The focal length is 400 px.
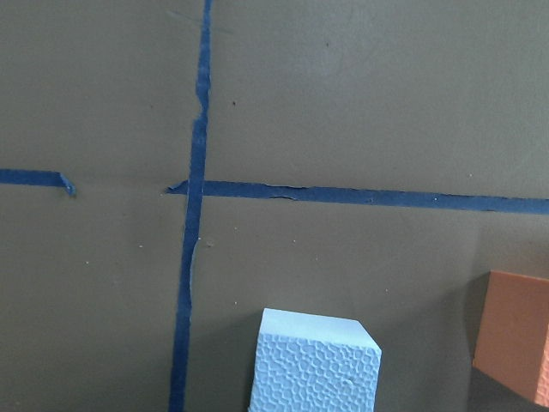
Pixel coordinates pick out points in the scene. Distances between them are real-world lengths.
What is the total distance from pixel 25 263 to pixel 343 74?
0.24 metres

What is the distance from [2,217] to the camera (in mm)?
258

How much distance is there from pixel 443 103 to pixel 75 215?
0.820ft

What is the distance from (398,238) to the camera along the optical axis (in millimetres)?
252

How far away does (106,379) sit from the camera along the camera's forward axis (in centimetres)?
24.9

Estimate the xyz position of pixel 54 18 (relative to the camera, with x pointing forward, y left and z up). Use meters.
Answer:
(0.267, 0.150, 0.126)

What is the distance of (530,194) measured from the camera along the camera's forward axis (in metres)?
0.25

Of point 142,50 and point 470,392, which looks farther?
point 142,50

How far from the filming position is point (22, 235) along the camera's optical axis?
25.7cm

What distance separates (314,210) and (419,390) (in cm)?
12.8

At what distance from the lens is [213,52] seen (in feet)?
0.86

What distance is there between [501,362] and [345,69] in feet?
0.64

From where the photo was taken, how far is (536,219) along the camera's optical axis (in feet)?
0.82

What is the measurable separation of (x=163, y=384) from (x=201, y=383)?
0.078ft

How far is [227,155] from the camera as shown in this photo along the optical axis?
0.26 meters

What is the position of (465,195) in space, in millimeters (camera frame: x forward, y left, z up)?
(254, -121, 6)

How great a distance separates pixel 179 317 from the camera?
0.25 metres

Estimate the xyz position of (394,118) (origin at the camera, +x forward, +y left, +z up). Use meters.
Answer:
(0.258, -0.077, 0.056)

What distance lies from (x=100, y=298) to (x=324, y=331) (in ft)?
0.47

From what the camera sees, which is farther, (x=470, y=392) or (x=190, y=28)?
(x=190, y=28)
